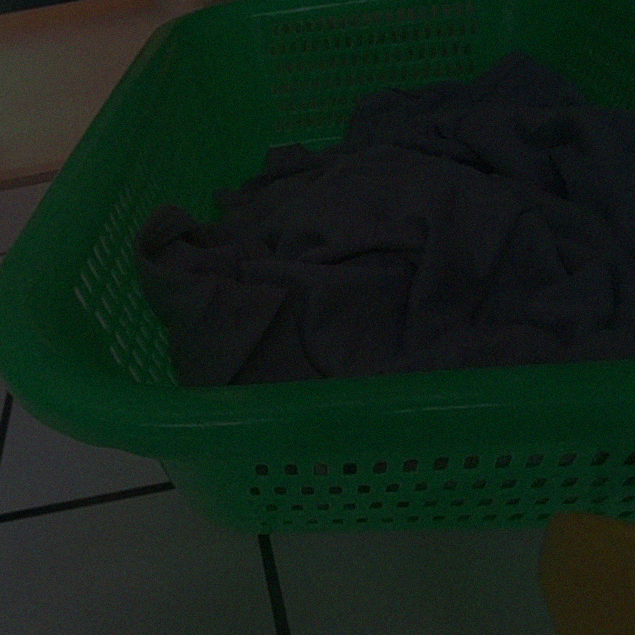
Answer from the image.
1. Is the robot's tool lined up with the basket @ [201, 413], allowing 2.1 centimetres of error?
yes
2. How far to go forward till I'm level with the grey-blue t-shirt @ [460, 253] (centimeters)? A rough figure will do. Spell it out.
fourteen centimetres
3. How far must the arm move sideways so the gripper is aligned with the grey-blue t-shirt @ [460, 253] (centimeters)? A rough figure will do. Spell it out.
right: eight centimetres
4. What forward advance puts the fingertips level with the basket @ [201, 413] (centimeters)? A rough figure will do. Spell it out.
three centimetres
